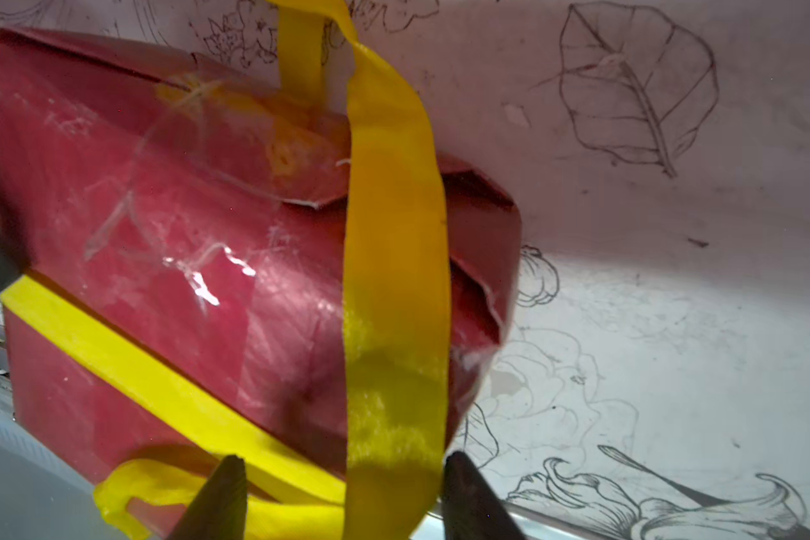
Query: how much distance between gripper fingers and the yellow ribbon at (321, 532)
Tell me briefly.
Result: The yellow ribbon at (321, 532) is 1.7 cm away.
